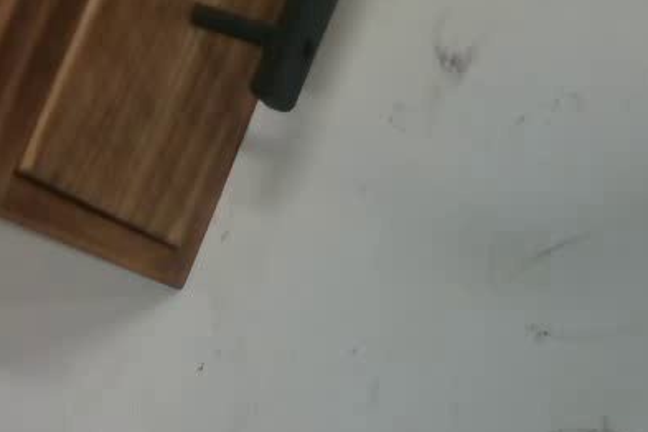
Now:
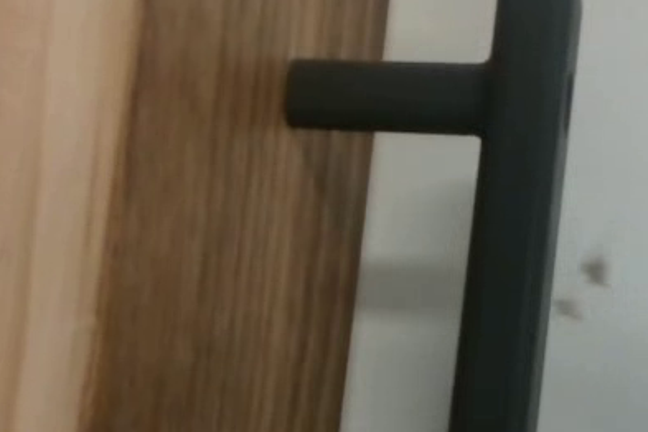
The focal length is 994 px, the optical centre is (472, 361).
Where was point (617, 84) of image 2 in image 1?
out of view
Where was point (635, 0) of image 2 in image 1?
out of view
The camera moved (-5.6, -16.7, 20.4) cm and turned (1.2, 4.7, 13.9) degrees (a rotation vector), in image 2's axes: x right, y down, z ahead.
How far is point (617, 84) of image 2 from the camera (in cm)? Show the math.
In image 1: out of view, so can't triangulate
Estimated depth: about 26.1 cm
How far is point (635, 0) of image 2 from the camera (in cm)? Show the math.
In image 1: out of view, so can't triangulate
Estimated depth: about 26.2 cm
